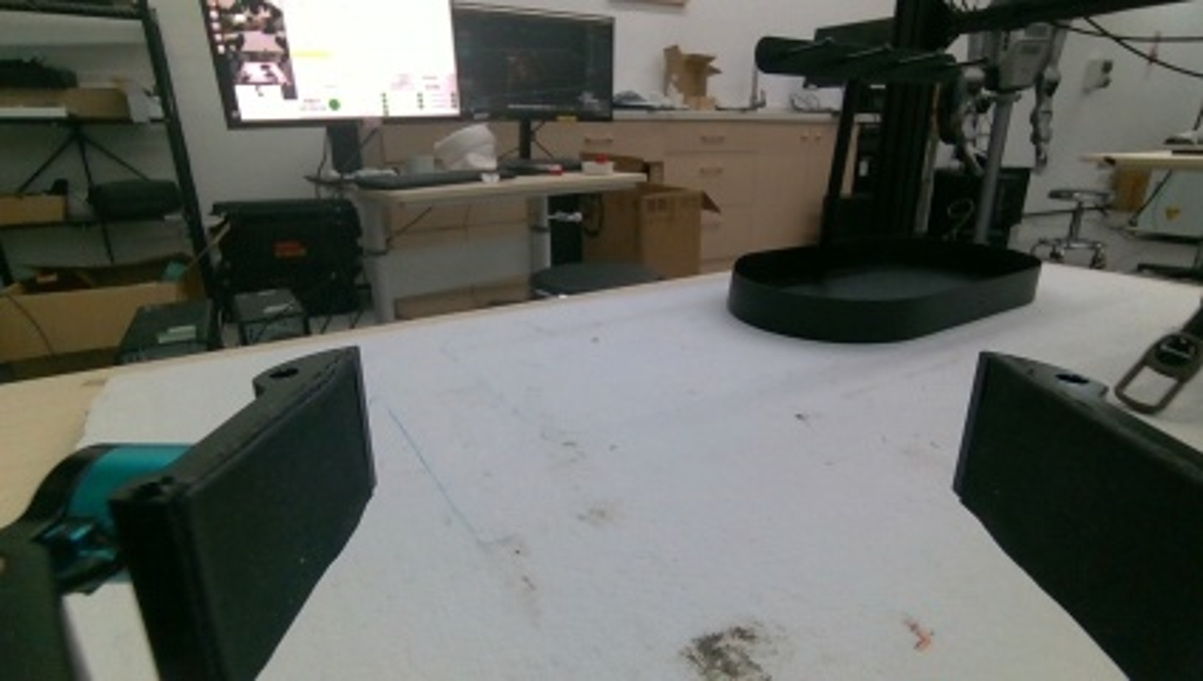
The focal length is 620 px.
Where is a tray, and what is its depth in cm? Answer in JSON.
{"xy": [934, 296], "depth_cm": 42.5}
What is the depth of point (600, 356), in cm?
41.2
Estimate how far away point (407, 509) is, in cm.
23.8
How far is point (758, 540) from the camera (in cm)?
22.1
